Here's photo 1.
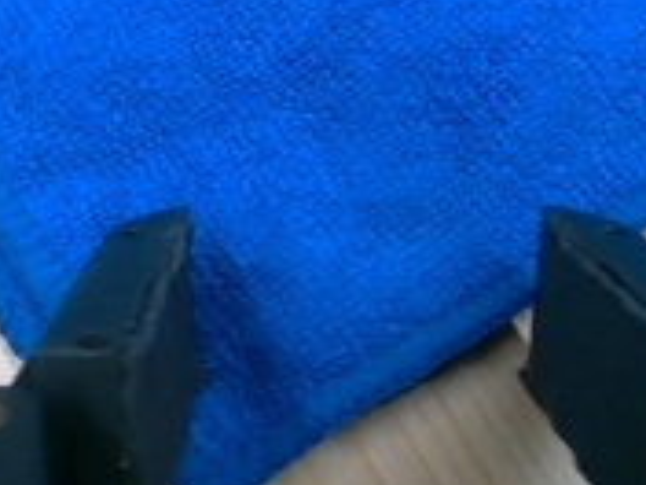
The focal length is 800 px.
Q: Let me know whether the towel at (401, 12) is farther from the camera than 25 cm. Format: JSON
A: {"result": false}
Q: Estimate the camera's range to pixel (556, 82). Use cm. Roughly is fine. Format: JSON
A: {"result_cm": 11}
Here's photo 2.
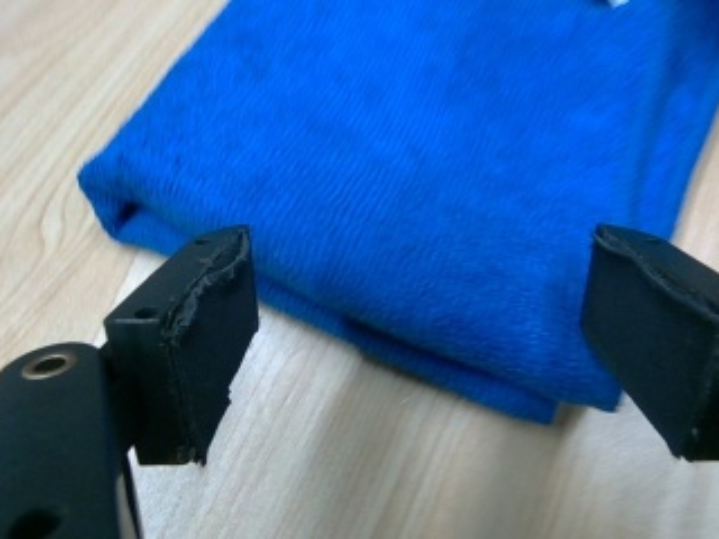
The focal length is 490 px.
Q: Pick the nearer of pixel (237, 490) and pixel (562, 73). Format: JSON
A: {"result": "pixel (237, 490)"}
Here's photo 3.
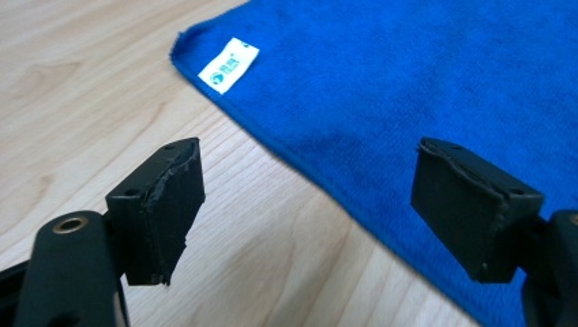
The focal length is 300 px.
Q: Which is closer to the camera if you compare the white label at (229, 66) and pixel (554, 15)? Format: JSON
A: {"result": "white label at (229, 66)"}
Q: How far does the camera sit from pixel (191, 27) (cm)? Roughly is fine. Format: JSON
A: {"result_cm": 19}
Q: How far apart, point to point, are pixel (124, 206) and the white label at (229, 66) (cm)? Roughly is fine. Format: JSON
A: {"result_cm": 13}
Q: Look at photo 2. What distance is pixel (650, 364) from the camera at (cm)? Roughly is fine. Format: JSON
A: {"result_cm": 8}
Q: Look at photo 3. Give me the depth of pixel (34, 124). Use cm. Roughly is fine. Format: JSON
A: {"result_cm": 15}
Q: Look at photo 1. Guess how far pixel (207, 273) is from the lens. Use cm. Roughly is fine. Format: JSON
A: {"result_cm": 10}
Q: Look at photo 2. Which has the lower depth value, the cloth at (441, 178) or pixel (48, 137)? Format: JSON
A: {"result": "cloth at (441, 178)"}
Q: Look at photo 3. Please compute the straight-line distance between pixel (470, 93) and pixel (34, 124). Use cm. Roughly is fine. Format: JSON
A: {"result_cm": 24}
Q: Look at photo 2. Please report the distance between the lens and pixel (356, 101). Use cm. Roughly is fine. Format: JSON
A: {"result_cm": 15}
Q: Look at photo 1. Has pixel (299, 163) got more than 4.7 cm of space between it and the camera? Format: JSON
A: {"result": true}
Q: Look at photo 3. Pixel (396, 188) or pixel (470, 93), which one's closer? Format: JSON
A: {"result": "pixel (396, 188)"}
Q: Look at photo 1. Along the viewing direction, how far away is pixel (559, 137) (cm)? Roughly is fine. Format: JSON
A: {"result_cm": 11}
